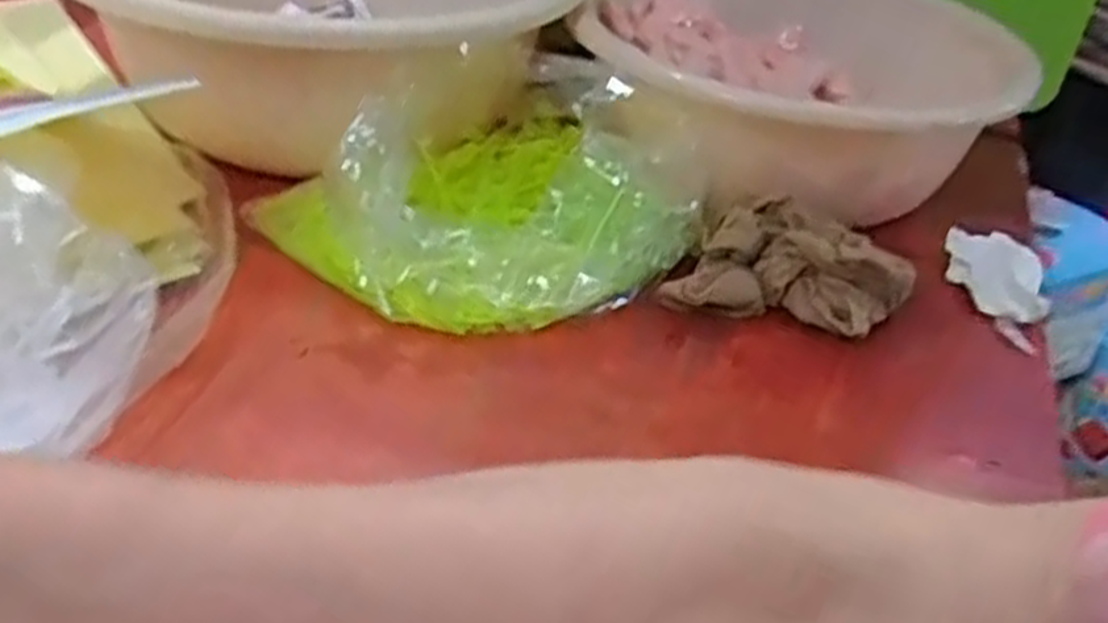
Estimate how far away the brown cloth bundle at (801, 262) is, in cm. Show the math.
Edges: (696, 249), (913, 290)
Physical size: about 12.1 cm
Size in the image = sqrt((913 - 696)^2 + (290 - 249)^2) = 221 px
Focal length: about 1050 px
Depth = focal length * physical size / size in the image = 1050 * 12.1 / 221 = 57.5 cm
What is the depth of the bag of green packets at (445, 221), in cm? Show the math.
Edges: (264, 238), (677, 172)
Physical size: about 23.1 cm
Size in the image = sqrt((677 - 264)^2 + (238 - 172)^2) = 418 px
Depth = focal length * physical size / size in the image = 1050 * 23.1 / 418 = 58.0 cm
